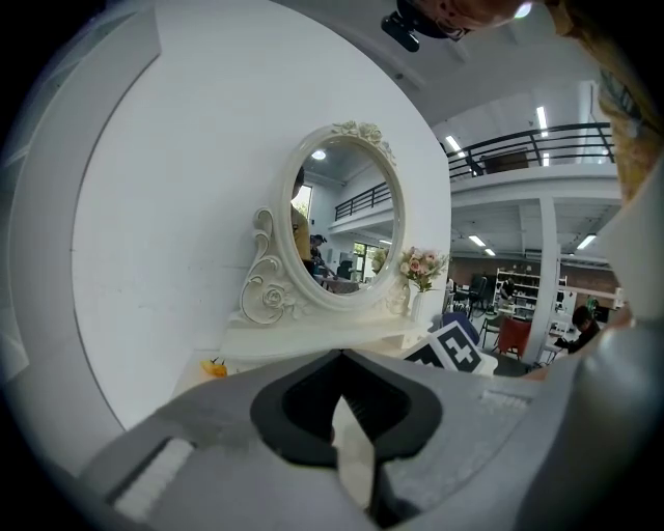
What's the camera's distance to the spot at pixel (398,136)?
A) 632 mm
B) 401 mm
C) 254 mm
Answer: A) 632 mm
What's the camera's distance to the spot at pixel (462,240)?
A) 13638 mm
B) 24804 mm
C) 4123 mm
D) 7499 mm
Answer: C) 4123 mm
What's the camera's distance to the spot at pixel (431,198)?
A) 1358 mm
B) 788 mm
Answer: B) 788 mm
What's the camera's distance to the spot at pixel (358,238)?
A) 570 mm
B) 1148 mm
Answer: A) 570 mm
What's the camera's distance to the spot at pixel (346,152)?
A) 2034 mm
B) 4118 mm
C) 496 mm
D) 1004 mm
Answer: C) 496 mm
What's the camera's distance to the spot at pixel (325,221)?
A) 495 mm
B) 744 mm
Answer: A) 495 mm
